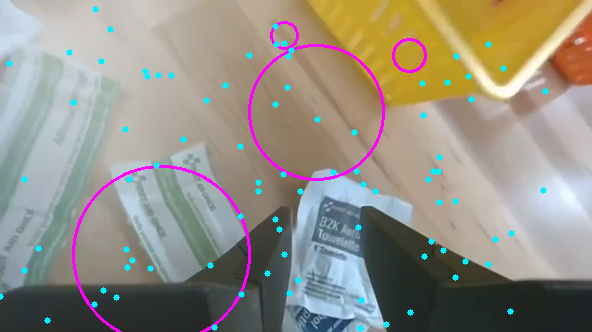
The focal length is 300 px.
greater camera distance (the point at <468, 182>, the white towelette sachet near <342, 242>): point at <468, 182>
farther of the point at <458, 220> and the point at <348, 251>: point at <458, 220>
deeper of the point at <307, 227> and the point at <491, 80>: point at <307, 227>
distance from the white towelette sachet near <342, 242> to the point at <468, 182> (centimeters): 8
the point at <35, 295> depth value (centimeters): 3
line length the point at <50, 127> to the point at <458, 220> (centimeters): 17
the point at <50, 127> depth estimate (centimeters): 10
